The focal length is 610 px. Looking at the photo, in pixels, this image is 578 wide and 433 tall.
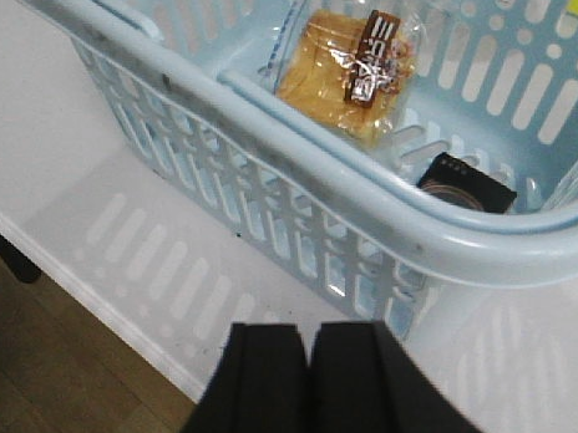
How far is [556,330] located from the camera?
1.190 feet

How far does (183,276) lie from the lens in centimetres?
38.6

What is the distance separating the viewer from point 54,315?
1.254 metres

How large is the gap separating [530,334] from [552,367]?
0.071ft

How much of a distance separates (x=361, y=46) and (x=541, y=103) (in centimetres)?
11.6

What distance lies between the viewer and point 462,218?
7.25 inches

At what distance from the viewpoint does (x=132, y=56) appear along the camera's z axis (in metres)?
0.229

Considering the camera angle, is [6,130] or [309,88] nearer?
[309,88]

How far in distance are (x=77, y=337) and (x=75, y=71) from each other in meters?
0.867

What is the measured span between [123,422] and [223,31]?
89.3cm

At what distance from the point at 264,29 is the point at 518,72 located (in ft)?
0.653

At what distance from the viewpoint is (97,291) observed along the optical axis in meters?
0.383

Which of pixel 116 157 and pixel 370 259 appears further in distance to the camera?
pixel 116 157

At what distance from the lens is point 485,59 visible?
0.389m

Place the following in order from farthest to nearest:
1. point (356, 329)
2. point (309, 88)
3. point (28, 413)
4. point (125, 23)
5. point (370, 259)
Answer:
point (28, 413), point (309, 88), point (370, 259), point (125, 23), point (356, 329)

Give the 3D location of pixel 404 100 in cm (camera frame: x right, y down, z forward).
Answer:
(7.8, -7.9, 41.5)

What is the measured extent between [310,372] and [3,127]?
417 mm

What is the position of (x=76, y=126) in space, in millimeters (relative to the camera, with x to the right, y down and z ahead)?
(-154, -66, 449)

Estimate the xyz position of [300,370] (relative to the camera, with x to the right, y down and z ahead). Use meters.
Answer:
(0.002, 0.024, 0.097)

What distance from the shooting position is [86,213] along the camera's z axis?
0.411 meters

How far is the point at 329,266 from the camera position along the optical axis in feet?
1.053

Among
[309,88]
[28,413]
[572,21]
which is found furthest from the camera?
[28,413]
